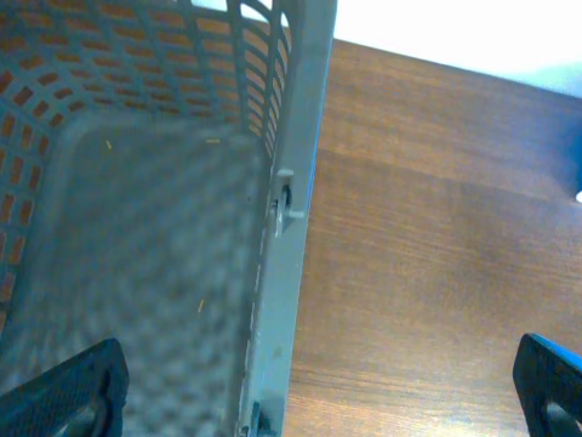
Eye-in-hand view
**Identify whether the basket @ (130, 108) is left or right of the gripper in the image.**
Left

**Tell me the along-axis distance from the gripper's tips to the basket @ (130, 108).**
Roughly 0.373 meters

